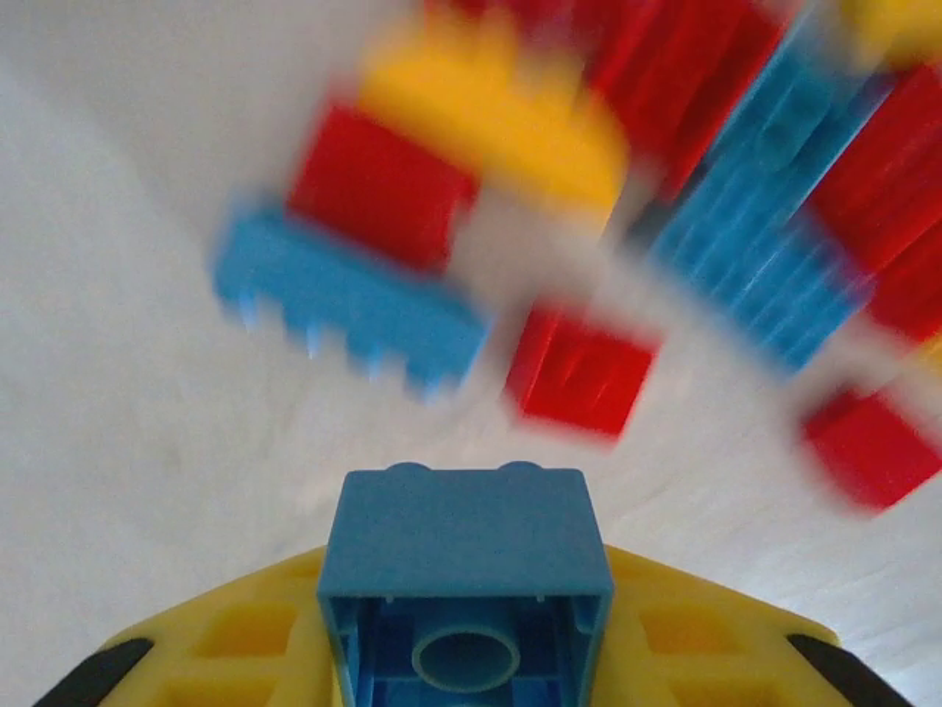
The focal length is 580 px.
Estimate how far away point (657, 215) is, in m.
0.155
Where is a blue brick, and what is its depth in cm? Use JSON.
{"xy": [465, 581], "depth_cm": 6.4}
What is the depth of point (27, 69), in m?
0.133
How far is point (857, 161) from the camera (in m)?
0.151
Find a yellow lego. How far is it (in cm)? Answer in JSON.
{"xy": [443, 81], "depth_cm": 11.9}
